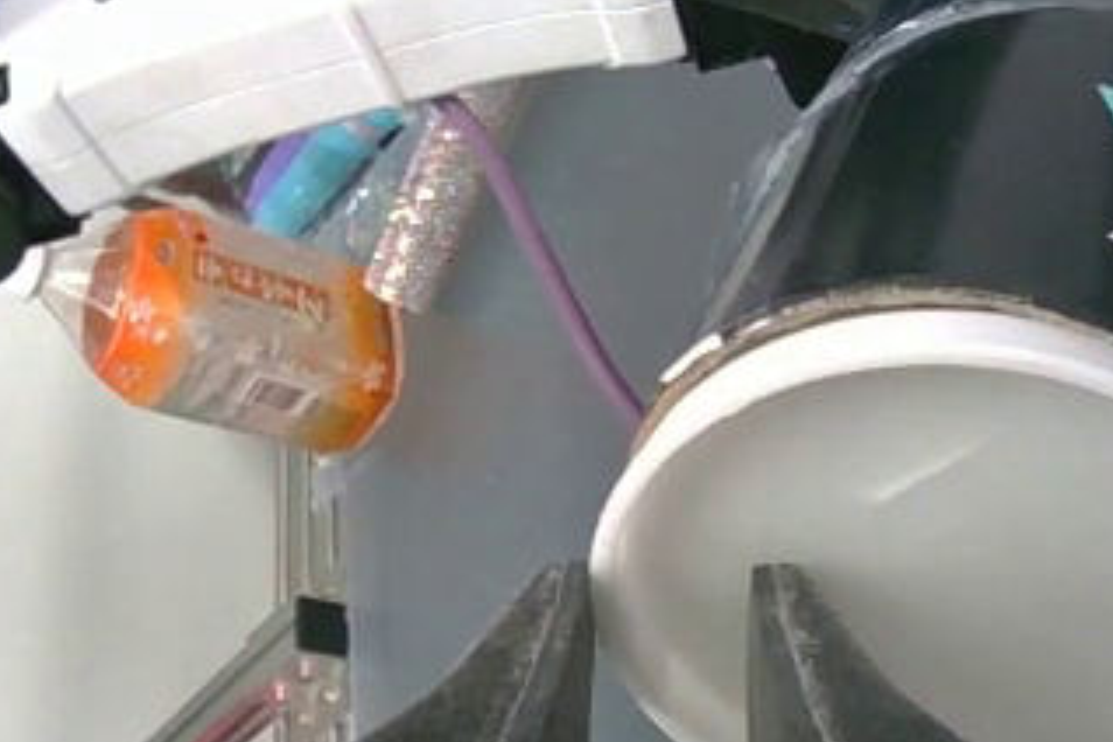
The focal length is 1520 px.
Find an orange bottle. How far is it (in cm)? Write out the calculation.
Pixel: (225, 327)
Edges: (194, 423), (245, 226)
Apparent span = √((245 − 194)² + (423 − 226)²) = 203 px
True span ≈ 10.3 cm
Depth = focal length × true span ÷ apparent span = 1520 × 10.3 ÷ 203 = 77.1 cm
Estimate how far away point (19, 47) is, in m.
0.42
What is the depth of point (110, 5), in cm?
42.2
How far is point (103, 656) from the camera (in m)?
2.31
